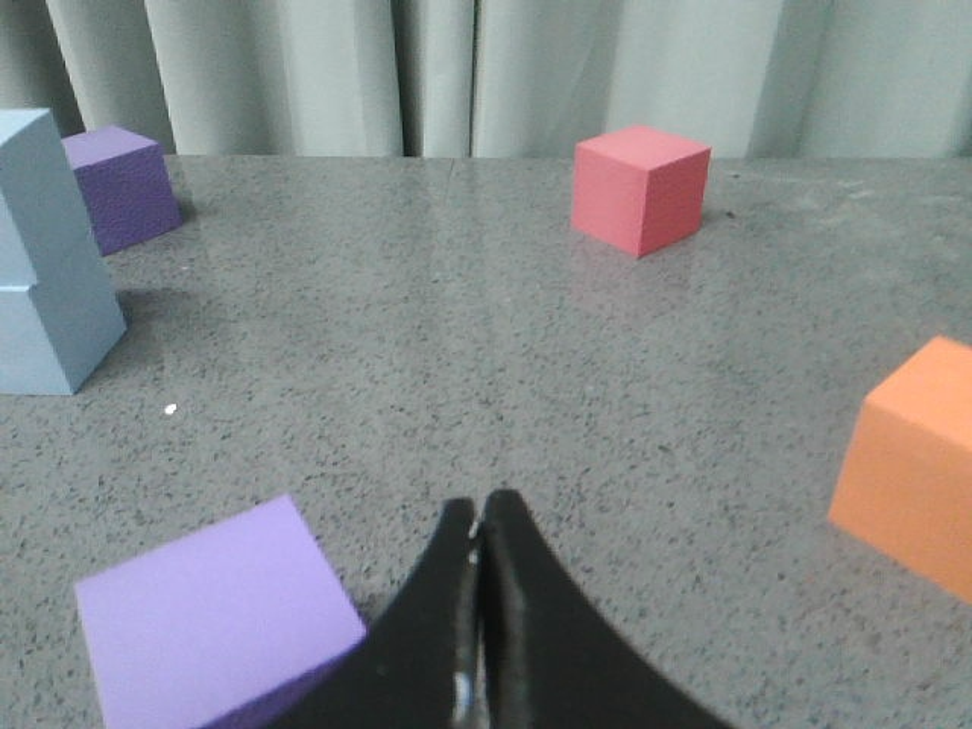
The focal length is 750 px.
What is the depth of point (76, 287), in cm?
37.0
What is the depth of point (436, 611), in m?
0.081
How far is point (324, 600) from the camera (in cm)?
19.9
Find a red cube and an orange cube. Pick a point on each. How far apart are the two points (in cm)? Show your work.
Red cube: pixel (640, 175), depth ≈ 45.3 cm
Orange cube: pixel (902, 497), depth ≈ 26.7 cm
Offset across the image ≈ 16.6 cm
Depth offset = 45.3 − 26.7 = 18.6 cm
Straight-line distance = √(offset across the image² + depth offset²) = √(16.6² + 18.6²) = 24.9 cm
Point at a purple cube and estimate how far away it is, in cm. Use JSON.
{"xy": [214, 629], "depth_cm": 19.2}
